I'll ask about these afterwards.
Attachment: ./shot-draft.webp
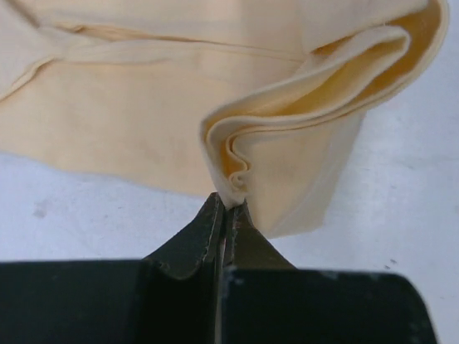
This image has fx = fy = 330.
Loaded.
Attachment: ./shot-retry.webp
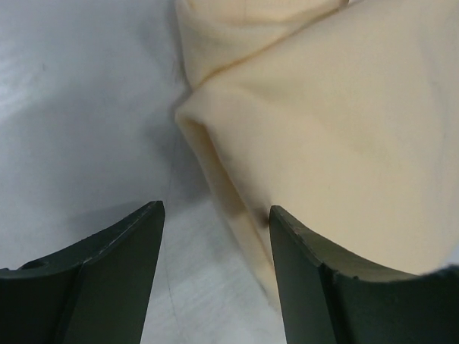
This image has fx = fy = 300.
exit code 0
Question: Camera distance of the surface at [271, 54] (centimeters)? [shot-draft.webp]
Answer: Approximately 25.9 centimeters.

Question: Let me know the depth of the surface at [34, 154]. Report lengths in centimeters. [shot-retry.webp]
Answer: Approximately 12.4 centimeters.

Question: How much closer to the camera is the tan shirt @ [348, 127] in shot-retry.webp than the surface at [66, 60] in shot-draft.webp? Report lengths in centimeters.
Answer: 11.1 centimeters.

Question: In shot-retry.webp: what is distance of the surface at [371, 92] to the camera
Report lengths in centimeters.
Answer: Approximately 17.7 centimeters.

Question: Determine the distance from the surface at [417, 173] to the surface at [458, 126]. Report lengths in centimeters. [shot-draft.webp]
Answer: Approximately 4.7 centimeters.

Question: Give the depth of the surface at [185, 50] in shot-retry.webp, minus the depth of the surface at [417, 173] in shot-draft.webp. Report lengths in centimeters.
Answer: -12.5 centimeters.

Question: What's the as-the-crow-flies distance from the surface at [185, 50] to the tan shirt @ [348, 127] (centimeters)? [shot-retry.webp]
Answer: Approximately 10.5 centimeters.

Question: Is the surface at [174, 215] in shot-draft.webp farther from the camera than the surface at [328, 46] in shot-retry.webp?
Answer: Yes.

